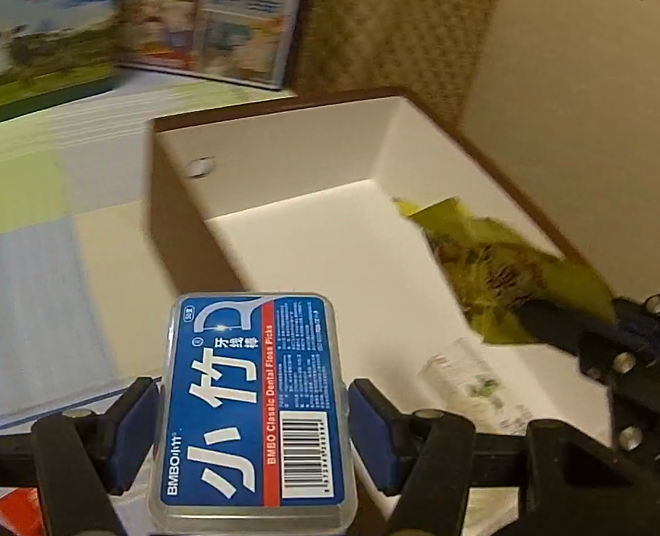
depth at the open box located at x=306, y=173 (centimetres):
48.5
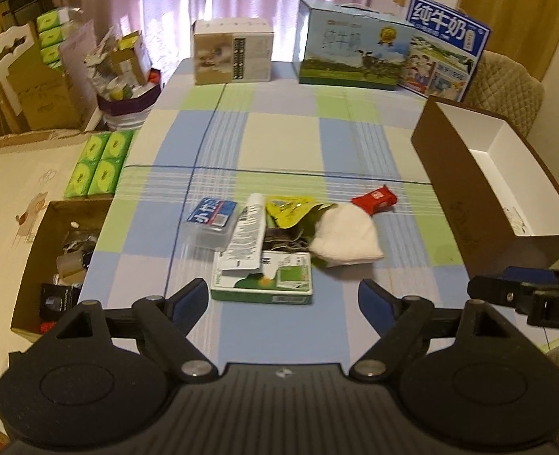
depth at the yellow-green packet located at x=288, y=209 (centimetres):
38.5
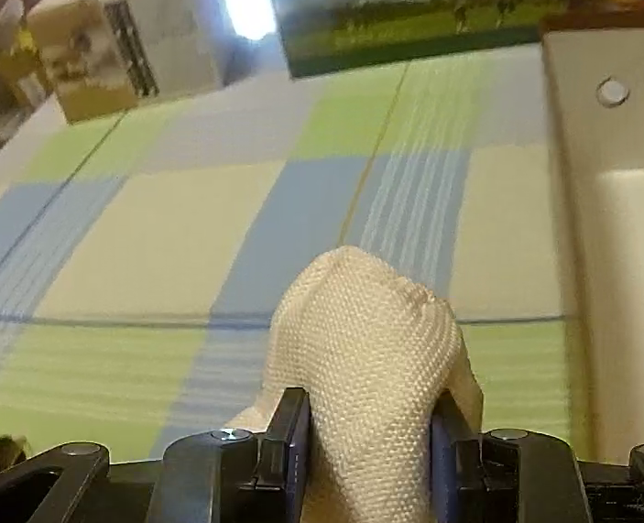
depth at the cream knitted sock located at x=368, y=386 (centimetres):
12.4
